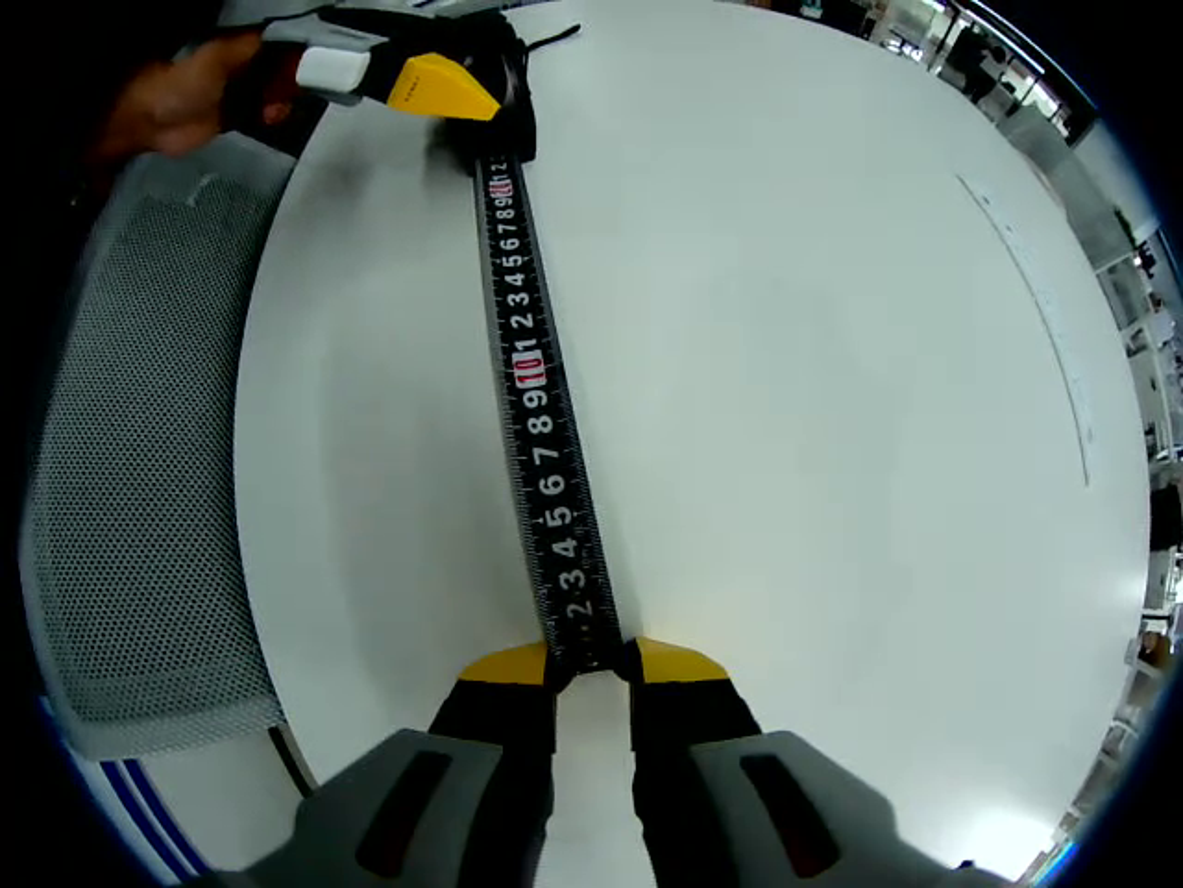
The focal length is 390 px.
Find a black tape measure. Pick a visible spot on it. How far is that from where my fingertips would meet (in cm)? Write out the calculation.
Where the fingertips would meet: pixel (608, 637), depth ≈ 12.5 cm
Black tape measure: pixel (548, 472), depth ≈ 12.1 cm
Ahead = object depth - fingertip depth = 12.1 - 12.5 = -0.4 cm
Right of the fingertips ≈ -1.9 cm
Down from the fingertips ≈ -5.7 cm
Distance = √(ahead² + right² + down²) = √((-0.4)² + (-1.9)² + (-5.7)²) = 6.0 cm
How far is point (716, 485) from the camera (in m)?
0.133
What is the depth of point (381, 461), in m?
0.139
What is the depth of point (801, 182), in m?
0.154
